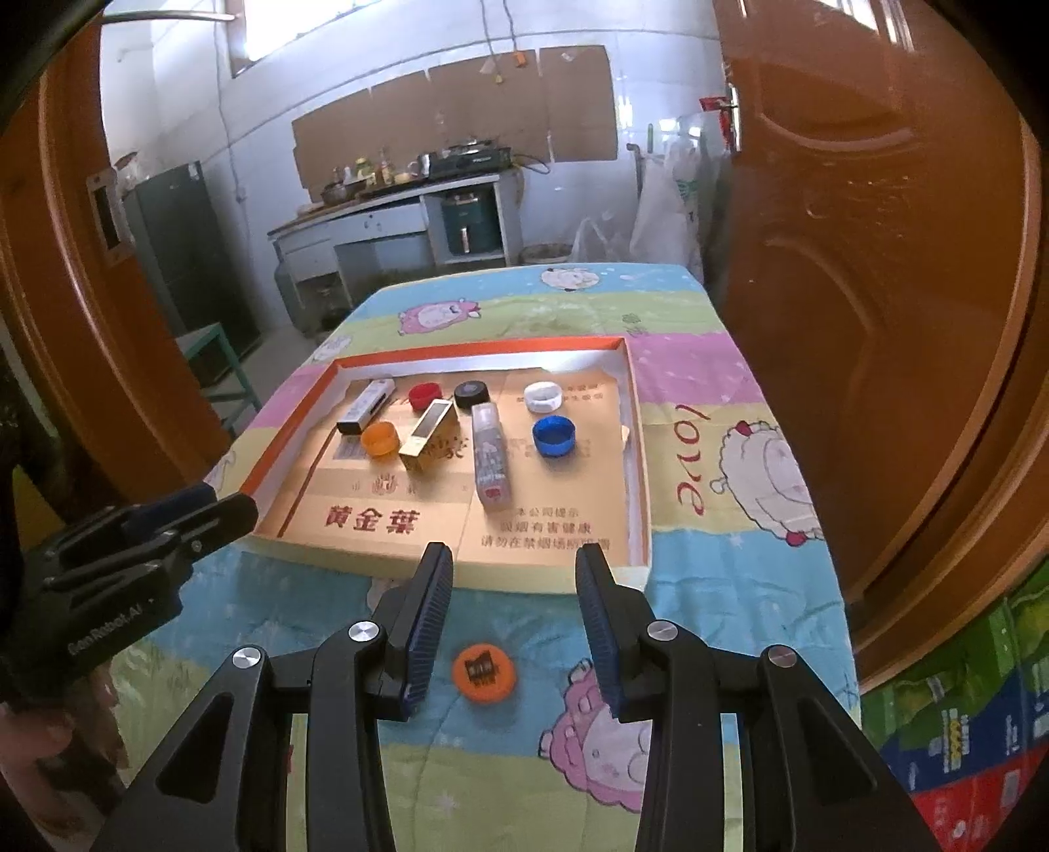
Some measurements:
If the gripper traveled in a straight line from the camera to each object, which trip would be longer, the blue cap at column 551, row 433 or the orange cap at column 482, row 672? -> The blue cap
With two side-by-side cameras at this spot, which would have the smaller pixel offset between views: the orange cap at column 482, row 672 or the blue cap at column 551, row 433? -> The blue cap
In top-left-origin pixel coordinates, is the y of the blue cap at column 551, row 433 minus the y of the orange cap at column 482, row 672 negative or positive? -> Negative
